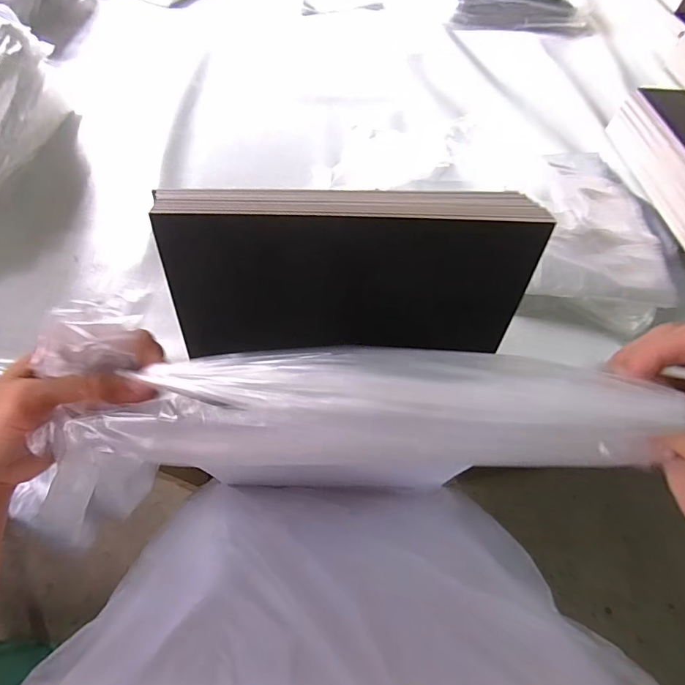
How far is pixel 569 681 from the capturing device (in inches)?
8.42

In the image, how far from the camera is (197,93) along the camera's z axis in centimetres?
67.9

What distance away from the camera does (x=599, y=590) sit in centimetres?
107.9

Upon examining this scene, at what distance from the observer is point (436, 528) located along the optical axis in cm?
39.4

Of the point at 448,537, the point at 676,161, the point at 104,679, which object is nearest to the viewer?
the point at 104,679

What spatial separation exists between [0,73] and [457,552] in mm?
696

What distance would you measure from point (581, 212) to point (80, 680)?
0.611 m

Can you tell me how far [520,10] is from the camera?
2.882 ft

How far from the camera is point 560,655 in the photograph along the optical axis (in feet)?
0.755

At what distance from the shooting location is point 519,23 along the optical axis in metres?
0.887

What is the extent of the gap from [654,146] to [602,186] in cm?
6.6

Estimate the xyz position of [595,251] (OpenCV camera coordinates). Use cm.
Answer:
(29.0, -10.8, 51.8)

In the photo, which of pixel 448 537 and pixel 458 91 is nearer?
pixel 448 537

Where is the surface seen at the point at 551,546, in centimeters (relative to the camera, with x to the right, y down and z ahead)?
(53.2, 52.3, 117.4)

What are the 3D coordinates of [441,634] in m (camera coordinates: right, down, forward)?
(0.053, 0.160, 0.247)

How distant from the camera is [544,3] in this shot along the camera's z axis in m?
0.887

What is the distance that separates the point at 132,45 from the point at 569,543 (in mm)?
1478

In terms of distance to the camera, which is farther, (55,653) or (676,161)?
(676,161)

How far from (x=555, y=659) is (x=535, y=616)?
3.5 cm

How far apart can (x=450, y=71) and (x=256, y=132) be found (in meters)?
0.420

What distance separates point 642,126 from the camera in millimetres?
571

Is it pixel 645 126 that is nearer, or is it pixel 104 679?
pixel 104 679

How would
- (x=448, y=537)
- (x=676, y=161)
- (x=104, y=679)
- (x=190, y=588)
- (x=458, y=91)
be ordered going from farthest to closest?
(x=458, y=91)
(x=676, y=161)
(x=448, y=537)
(x=190, y=588)
(x=104, y=679)
